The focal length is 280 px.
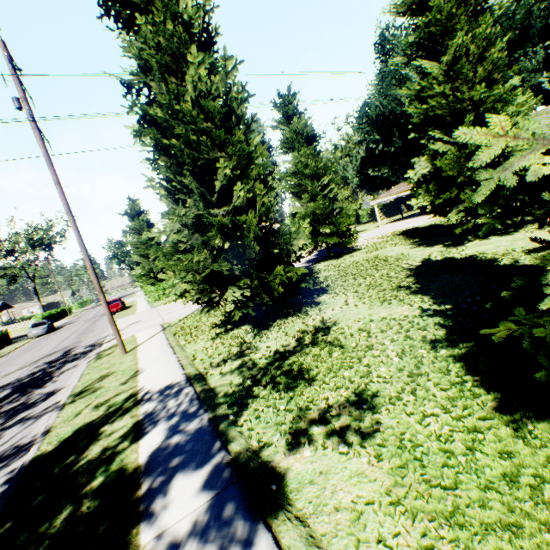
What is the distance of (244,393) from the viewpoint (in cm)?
549

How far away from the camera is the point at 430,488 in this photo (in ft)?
8.77

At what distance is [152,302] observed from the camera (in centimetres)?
2961

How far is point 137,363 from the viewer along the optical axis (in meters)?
9.27

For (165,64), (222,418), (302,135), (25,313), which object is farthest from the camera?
(25,313)

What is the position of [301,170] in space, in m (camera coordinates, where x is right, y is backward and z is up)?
(1.79, -18.77, 7.13)

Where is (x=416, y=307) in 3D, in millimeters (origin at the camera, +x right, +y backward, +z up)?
(3649, -7098, -832)

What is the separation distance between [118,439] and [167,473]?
185cm

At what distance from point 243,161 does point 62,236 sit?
68.3m

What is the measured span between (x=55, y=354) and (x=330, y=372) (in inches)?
727

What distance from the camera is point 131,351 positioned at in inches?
445

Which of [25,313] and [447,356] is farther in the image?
[25,313]

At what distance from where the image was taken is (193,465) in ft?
12.5

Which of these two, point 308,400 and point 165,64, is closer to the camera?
point 308,400

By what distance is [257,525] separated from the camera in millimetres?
2730

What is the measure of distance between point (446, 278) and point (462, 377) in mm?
5475

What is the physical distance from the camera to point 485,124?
10.9m

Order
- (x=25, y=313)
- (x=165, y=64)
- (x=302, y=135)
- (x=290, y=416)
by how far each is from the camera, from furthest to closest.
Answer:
(x=25, y=313) → (x=302, y=135) → (x=165, y=64) → (x=290, y=416)

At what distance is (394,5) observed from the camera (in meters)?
11.5

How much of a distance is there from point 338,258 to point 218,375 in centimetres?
1550

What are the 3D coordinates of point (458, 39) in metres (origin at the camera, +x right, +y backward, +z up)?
(7.04, -10.55, 9.01)

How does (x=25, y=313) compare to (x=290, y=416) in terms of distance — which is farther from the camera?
(x=25, y=313)

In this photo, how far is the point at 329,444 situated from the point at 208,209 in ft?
24.6
